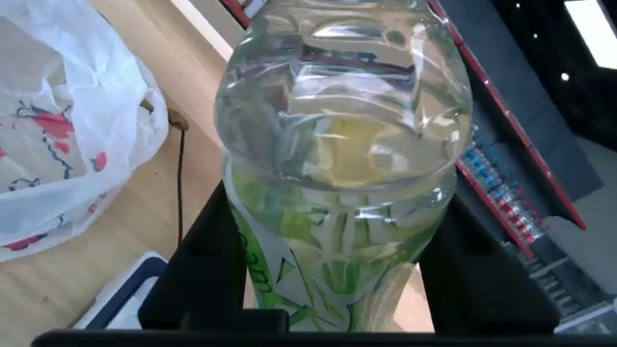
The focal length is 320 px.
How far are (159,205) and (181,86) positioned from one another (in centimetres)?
26.0

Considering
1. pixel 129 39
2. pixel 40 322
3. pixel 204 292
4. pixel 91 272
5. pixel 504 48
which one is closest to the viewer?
pixel 204 292

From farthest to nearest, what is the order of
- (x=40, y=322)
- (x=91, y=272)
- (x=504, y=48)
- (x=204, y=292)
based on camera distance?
(x=504, y=48), (x=91, y=272), (x=40, y=322), (x=204, y=292)

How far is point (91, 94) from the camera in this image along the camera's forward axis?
0.386 m

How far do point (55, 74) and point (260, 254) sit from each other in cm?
43.4

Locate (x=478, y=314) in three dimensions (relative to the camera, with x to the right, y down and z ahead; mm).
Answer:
(37, 30, 67)

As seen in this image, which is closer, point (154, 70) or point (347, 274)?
point (347, 274)

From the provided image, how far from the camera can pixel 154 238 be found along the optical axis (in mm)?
369

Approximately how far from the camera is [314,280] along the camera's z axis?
86mm

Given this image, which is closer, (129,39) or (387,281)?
(387,281)

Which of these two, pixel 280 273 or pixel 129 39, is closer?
pixel 280 273

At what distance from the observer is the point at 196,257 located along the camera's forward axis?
3.17 inches

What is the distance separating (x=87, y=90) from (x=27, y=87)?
0.183 feet

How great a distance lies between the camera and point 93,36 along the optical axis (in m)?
0.383

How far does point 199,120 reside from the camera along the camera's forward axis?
1.937 ft

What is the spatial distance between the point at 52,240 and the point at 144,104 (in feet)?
0.644

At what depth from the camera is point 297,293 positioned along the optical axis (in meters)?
0.091

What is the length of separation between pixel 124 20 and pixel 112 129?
0.902ft

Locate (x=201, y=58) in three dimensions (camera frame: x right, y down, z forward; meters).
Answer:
(-0.180, -0.198, 0.551)

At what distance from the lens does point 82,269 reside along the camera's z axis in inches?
11.36

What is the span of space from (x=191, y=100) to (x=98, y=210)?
318 millimetres

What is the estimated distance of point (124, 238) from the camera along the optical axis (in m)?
0.339

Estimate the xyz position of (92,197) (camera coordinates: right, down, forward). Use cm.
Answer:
(-20.0, 2.3, 29.7)
